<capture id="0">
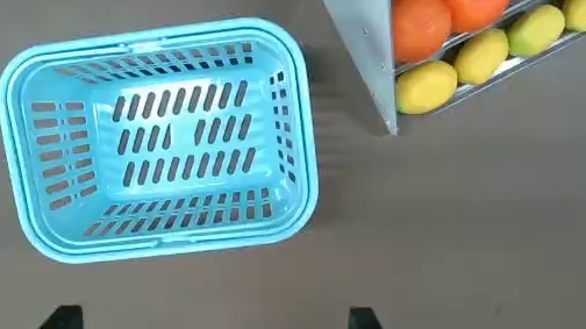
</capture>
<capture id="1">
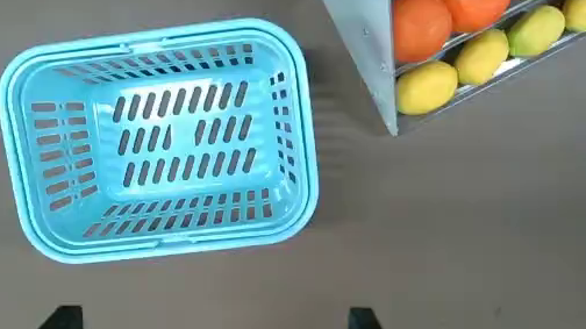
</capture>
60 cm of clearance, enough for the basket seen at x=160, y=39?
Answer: yes
